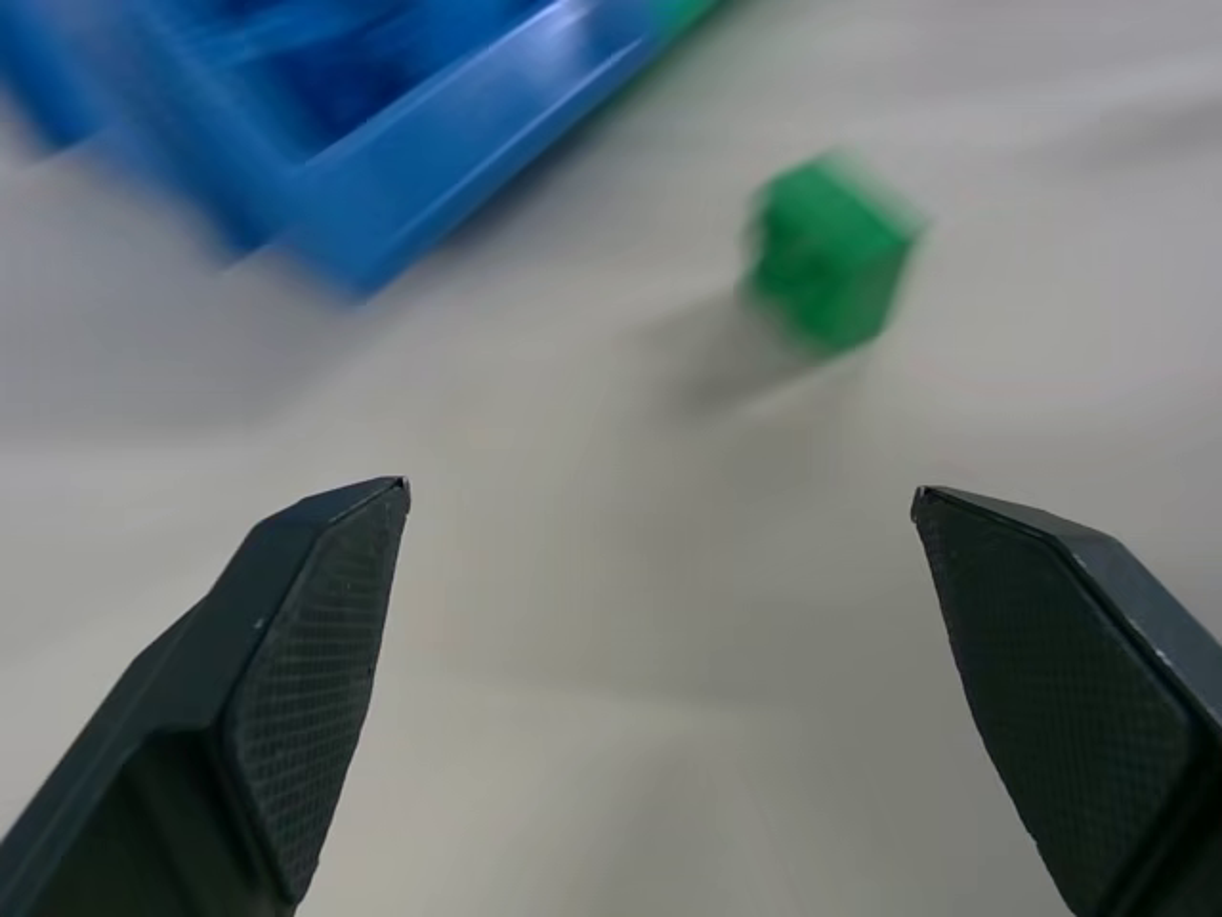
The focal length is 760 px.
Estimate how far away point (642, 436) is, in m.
0.166
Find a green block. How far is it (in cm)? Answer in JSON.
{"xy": [833, 234], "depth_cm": 16.0}
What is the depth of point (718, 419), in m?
0.169
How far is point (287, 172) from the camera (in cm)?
15.4
